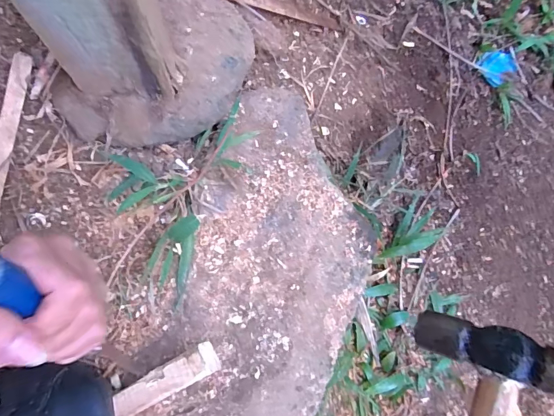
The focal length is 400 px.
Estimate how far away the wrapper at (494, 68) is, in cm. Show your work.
Endpoints: (483, 77), (510, 53)
Real span ~ 6.8 cm
Apparent span = sqrt((510 - 483)**2 + (77 - 53)**2) = 36 px
Depth = focal length * real span / apparent span = 400 * 6.8 / 36 = 75.6 cm
